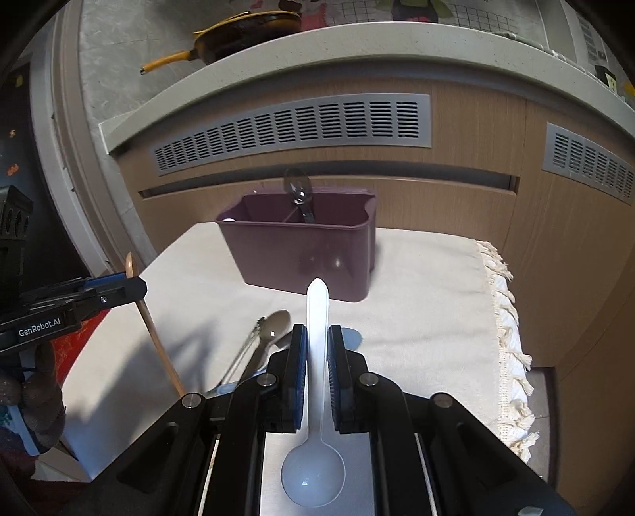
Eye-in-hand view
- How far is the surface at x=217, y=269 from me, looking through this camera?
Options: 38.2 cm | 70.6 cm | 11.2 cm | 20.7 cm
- 38.2 cm
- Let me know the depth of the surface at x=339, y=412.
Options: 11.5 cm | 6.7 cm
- 6.7 cm
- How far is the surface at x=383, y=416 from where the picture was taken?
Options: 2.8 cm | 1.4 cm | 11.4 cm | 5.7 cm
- 5.7 cm
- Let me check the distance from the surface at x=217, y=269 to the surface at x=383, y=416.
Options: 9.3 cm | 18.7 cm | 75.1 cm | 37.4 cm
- 37.4 cm
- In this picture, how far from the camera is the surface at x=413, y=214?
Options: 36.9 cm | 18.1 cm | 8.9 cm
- 36.9 cm
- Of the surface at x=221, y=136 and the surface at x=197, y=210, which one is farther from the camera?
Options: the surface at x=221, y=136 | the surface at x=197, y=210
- the surface at x=197, y=210
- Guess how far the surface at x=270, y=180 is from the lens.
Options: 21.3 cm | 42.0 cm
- 42.0 cm
